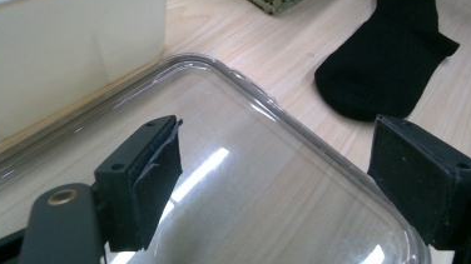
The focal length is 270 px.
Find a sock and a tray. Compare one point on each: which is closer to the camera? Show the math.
Sock: at (373, 74), depth ≈ 22.6 cm
Tray: at (273, 203), depth ≈ 15.4 cm
Comparison: 15.4 < 22.6
Closer to the camera: tray
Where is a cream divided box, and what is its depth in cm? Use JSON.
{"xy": [74, 14], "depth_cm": 11.9}
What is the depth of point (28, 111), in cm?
13.6
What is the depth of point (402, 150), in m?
0.081
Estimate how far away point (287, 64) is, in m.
0.220
